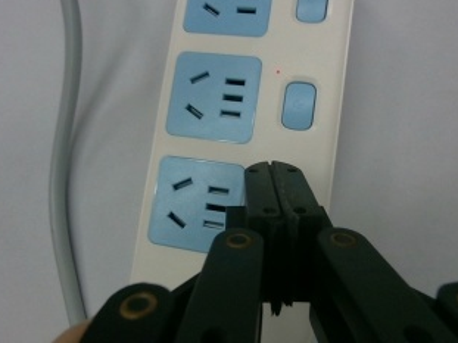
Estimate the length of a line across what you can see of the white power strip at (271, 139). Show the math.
Actual size: about 6.9 cm
Edges: (156, 123), (334, 149)
Size in the image = sqrt((334 - 156)^2 + (149 - 123)^2) = 180 px
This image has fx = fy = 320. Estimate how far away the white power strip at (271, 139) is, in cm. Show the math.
Depth = focal length * actual size / size in the image = 320 * 6.9 / 180 = 12.3 cm
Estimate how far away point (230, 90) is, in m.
0.123
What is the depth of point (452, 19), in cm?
14.3
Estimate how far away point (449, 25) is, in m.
0.143
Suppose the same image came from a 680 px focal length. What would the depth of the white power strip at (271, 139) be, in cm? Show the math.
Depth = focal length * actual size / size in the image = 680 * 6.9 / 180 = 26.1 cm
